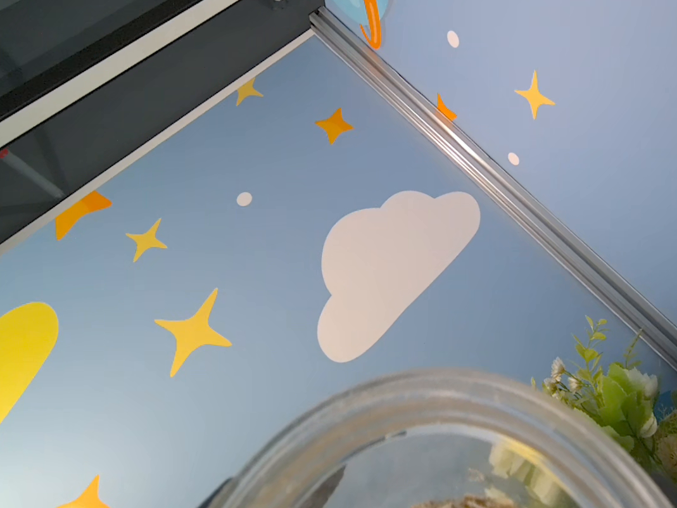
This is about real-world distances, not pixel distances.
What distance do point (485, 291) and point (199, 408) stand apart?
0.40m

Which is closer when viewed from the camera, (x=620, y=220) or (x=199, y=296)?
(x=620, y=220)

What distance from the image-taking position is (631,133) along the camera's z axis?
0.42m

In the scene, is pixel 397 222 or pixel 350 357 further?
pixel 397 222

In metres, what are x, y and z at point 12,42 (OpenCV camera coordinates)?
(-1.099, -0.684, 1.773)

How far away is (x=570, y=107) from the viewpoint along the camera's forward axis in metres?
0.46

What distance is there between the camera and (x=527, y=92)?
0.50m

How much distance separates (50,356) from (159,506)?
224 mm

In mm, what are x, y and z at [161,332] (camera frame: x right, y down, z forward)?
(-221, 96, 617)

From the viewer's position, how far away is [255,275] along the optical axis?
2.062ft

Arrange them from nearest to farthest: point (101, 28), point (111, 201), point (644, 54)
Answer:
1. point (644, 54)
2. point (111, 201)
3. point (101, 28)

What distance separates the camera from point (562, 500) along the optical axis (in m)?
0.06

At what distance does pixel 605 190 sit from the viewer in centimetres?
49.2

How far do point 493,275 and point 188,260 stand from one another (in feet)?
1.42

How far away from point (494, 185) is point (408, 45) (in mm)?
232

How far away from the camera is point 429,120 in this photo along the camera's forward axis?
66.5 centimetres

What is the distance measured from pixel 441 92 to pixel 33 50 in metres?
1.77

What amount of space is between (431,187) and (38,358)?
0.56 m

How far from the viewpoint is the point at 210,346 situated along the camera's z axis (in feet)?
1.98

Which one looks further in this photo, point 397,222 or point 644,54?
point 397,222

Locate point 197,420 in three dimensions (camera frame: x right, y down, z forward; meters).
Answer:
(-0.167, 0.194, 0.577)

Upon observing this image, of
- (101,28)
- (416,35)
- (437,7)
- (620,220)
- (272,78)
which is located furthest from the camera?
(101,28)

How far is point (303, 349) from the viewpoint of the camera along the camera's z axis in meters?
0.59
